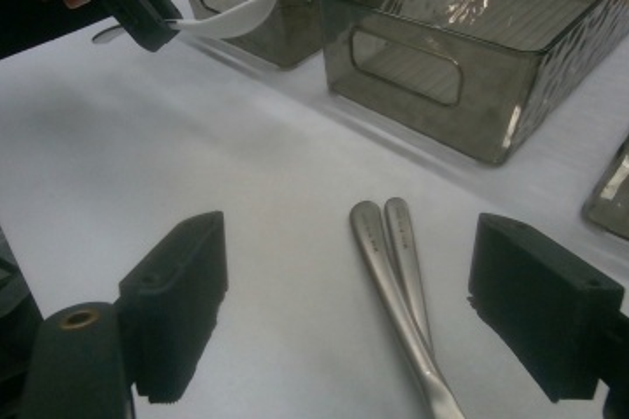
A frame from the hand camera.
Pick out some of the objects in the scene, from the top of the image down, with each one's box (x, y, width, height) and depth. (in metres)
clear gray plastic bin: [190, 0, 131, 70]; 0.315 m
silver metal utensil: [384, 197, 49, 154]; 0.217 m
silver metal utensil: [349, 201, 116, 218]; 0.217 m

